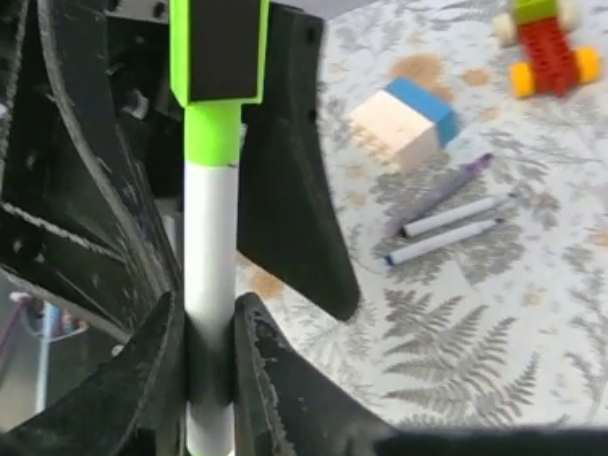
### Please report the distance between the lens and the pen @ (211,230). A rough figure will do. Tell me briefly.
I'd estimate 119 mm.

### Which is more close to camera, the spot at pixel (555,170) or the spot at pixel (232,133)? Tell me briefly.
The spot at pixel (232,133) sits closer.

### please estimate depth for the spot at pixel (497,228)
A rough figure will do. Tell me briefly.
530 mm, roughly.

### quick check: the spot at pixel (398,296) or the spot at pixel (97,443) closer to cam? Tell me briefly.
Going with the spot at pixel (97,443).

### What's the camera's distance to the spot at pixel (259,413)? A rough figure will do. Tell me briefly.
Depth: 84 mm.

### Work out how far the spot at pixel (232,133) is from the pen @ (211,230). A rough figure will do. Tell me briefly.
Looks like 18 mm.

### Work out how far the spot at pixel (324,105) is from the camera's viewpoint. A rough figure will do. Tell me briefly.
I'd estimate 653 mm.

